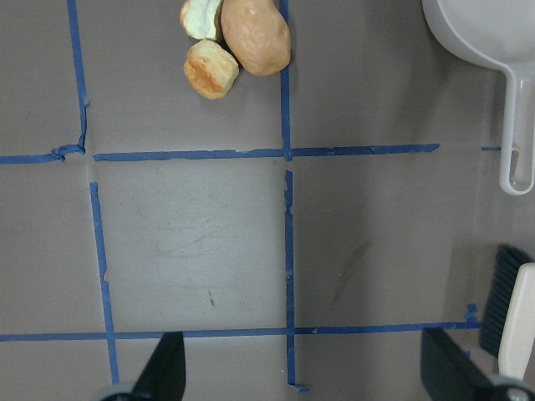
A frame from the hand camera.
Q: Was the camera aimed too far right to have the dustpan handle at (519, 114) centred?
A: no
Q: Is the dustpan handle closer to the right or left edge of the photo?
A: right
